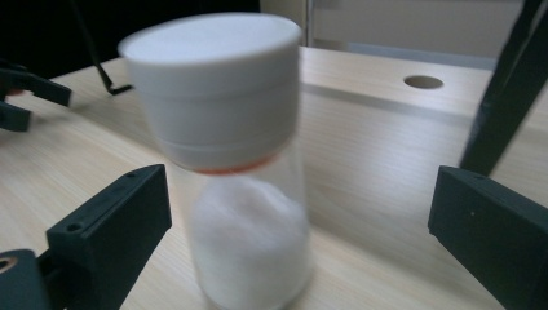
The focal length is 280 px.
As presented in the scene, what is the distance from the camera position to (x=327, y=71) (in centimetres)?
42.5

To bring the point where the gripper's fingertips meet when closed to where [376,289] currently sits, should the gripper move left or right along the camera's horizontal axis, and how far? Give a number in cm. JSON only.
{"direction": "right", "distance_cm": 4.9}

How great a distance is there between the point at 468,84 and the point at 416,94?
78 millimetres

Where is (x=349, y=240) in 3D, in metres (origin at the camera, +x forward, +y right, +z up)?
(0.183, 0.050, -0.056)

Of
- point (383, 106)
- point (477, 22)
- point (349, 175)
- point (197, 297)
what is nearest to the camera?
point (197, 297)

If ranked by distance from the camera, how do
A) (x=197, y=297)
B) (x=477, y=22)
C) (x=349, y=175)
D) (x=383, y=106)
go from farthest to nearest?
(x=477, y=22) → (x=383, y=106) → (x=349, y=175) → (x=197, y=297)

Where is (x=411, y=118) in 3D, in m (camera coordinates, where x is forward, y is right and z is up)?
(0.302, 0.149, 0.040)

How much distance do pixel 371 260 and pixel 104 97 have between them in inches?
16.25

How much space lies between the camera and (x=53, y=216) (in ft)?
0.722

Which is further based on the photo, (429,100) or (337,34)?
(337,34)

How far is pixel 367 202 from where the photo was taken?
0.208 metres

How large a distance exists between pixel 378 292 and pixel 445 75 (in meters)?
0.349

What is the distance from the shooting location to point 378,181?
22.4cm

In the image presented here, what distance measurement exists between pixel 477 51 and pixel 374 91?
54.30 inches

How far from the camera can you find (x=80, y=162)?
27.6 cm

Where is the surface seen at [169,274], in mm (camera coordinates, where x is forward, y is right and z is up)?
(176, -65, -75)

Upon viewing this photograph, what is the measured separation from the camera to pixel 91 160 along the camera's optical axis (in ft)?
0.906

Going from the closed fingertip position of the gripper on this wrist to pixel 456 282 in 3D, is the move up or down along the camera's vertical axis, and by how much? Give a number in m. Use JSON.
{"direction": "down", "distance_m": 0.066}

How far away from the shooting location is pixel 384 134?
278 millimetres

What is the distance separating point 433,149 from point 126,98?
1.283 ft

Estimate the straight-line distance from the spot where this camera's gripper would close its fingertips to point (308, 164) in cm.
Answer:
13.6

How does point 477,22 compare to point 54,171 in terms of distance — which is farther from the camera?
point 477,22

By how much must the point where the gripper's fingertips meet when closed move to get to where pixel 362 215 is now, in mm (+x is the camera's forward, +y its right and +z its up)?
(86, 54, -36)

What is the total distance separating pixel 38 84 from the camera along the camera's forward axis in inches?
14.54

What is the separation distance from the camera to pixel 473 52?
136.3 centimetres

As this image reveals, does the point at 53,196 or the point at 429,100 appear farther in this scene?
the point at 429,100

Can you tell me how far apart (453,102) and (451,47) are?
1.372 metres
